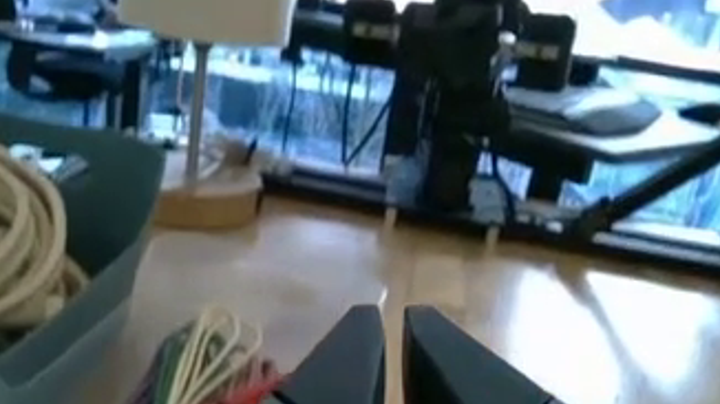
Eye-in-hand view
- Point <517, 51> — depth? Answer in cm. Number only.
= 57.8
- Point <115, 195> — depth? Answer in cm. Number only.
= 45.9
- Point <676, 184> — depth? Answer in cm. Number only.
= 75.3
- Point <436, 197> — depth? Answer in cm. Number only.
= 75.9
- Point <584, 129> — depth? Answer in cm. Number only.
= 105.4
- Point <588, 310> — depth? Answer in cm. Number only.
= 62.2
